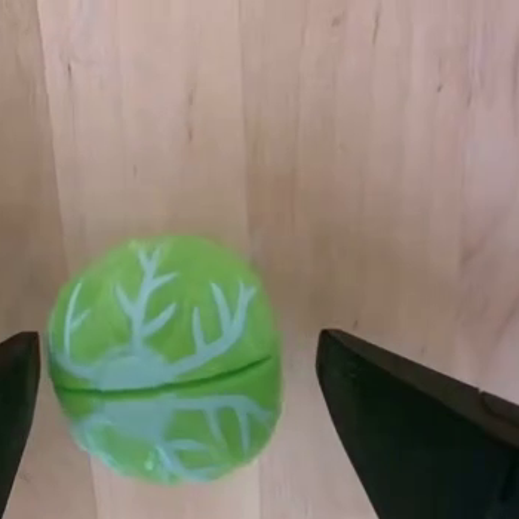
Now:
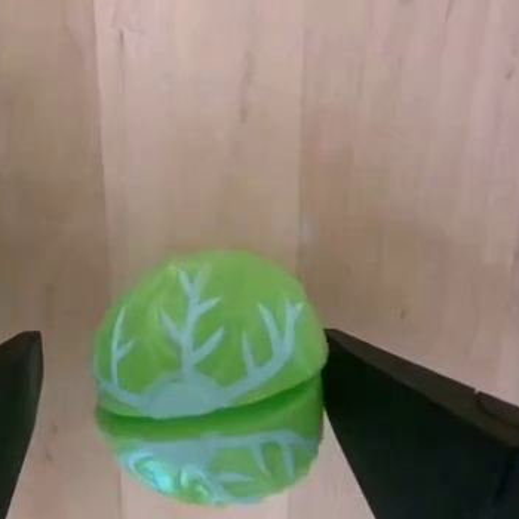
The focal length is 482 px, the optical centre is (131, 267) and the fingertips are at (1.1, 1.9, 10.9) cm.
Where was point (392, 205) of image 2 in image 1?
[337, 214]
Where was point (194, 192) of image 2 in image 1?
[147, 211]
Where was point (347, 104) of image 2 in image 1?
[287, 121]
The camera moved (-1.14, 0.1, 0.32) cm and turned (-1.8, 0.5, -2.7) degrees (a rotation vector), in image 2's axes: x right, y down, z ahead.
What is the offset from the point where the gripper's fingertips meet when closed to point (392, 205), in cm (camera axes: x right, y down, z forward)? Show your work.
Same point in image 1: (337, 214)
Lens distortion: small
With the camera's turn undone = (337, 214) rotated by (1.8, -0.5, 2.7) degrees = (335, 209)
Shift in x = 335 - 392 = -57 px
Pixels from centre = 335 - 131 = 204 px
Depth = (focal length * move right - pixels from centre * move ahead) / shift = (482 * (-1.14) - 204 * 0.32) / (-57) = (-549.48 - 65.28) / (-57) = -614.76 / (-57) = 10.8 cm
Right of the camera = (x - centre x) * depth / focal length = (392 - 131) * 10.8 / 482 = 5.8 cm
Down from the camera = (y - centre y) * depth / focal length = (205 - 267) * 10.8 / 482 = -1.4 cm
From the fingertips = (right, down, depth) - fingertips = (5.8, -1.4, 10.8) - (1.1, 1.9, 10.9) = (4.7, -3.3, -0.1) cm
Between the fingers? no
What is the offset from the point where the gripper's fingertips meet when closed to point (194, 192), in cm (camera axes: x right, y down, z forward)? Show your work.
Same point in image 1: (147, 211)
Lens distortion: small
With the camera's turn undone = (147, 211) rotated by (1.8, -0.5, 2.7) degrees = (146, 196)
Shift in x = 146 - 194 = -48 px
Pixels from centre = 146 - 131 = 15 px
Depth = (focal length * move right - pixels from centre * move ahead) / shift = (482 * (-1.14) - 15 * 0.32) / (-48) = (-549.48 - 4.8) / (-48) = -554.28 / (-48) = 11.5 cm
Right of the camera = (x - centre x) * depth / focal length = (194 - 131) * 11.5 / 482 = 1.5 cm
Down from the camera = (y - centre y) * depth / focal length = (192 - 267) * 11.5 / 482 = -1.8 cm
From the fingertips = (right, down, depth) - fingertips = (1.5, -1.8, 11.5) - (1.1, 1.9, 10.9) = (0.4, -3.7, 0.6) cm
Between the fingers? no
